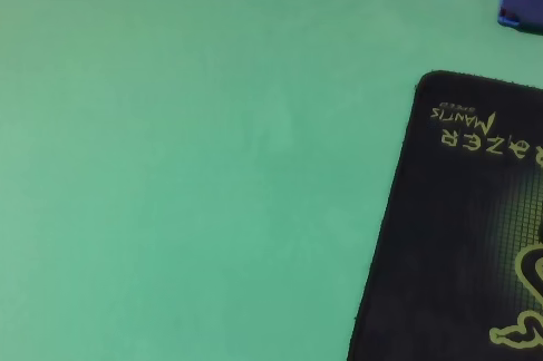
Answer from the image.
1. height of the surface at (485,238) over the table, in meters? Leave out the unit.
0.000
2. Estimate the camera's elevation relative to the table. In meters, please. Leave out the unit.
0.350
